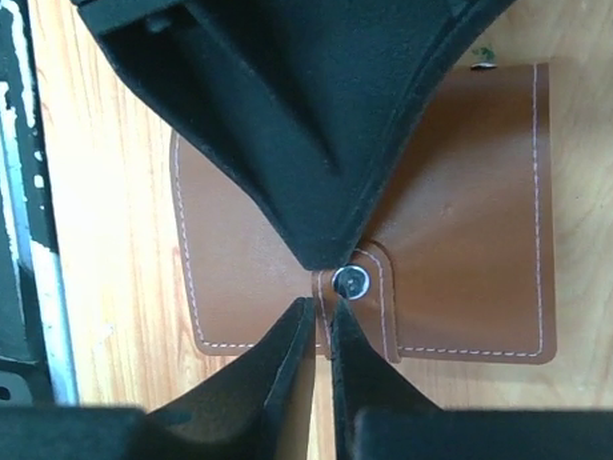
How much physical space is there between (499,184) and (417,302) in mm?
37

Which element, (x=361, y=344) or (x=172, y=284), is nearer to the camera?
(x=361, y=344)

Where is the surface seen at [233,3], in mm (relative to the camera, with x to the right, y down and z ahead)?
(-12, -38, 98)

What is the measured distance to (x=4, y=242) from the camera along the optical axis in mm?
235

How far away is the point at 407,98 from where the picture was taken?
10.1 cm

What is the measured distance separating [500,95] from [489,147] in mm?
12

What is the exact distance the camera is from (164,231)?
20.3 cm

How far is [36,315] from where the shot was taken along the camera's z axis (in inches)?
9.34

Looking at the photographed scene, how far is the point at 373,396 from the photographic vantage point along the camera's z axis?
83 mm

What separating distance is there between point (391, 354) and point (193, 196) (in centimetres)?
7.1

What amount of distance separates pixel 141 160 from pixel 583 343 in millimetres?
152

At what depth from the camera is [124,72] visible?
0.350ft

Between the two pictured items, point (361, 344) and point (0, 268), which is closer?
point (361, 344)

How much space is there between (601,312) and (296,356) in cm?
9.7

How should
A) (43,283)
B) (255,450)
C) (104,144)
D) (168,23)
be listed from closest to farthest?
(255,450), (168,23), (104,144), (43,283)

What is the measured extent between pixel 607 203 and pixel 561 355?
0.150 feet

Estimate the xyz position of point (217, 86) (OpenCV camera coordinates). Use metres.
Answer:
(-0.018, -0.029, 0.117)

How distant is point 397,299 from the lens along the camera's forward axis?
0.15 m

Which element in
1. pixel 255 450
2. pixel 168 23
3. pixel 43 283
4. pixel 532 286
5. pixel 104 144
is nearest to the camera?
pixel 255 450

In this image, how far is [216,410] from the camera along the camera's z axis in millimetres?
79

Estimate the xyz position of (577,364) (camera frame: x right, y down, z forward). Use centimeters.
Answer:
(7.8, 3.9, 15.9)

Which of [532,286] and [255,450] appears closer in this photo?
[255,450]

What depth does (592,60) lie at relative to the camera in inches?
5.59
